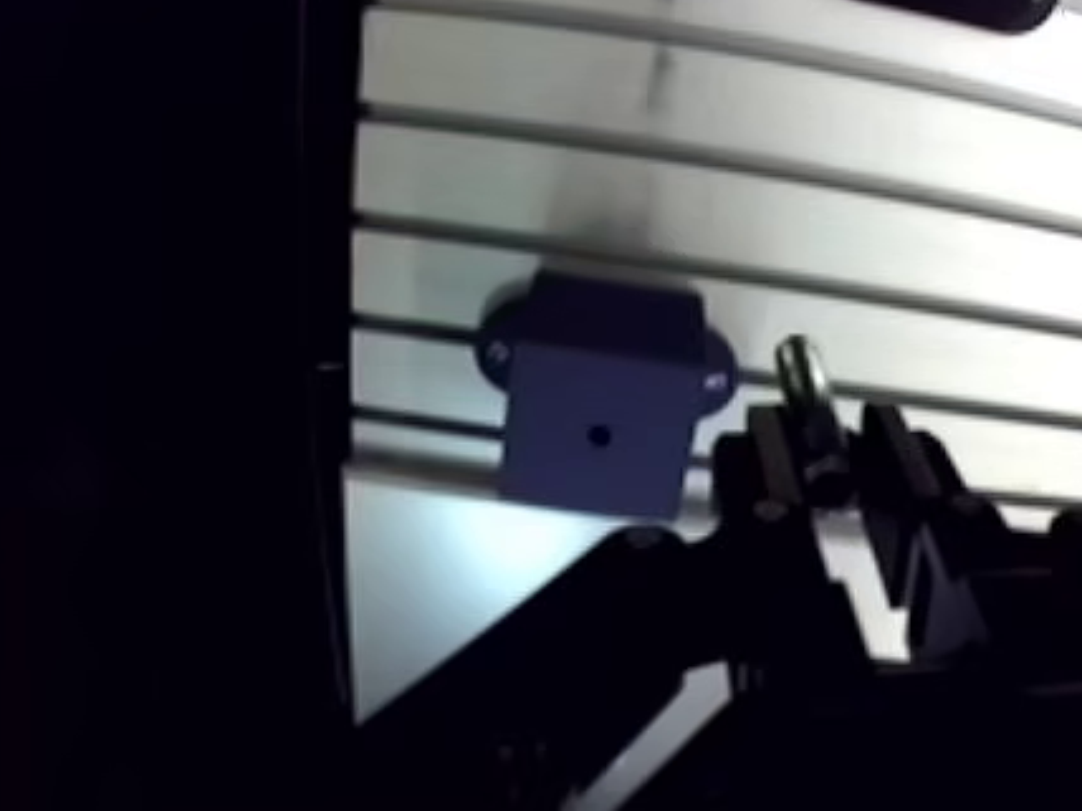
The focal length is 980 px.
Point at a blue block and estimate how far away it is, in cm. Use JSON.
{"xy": [595, 405], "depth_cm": 37.3}
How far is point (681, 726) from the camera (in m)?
0.538
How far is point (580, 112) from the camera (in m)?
0.391
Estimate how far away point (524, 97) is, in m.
0.389
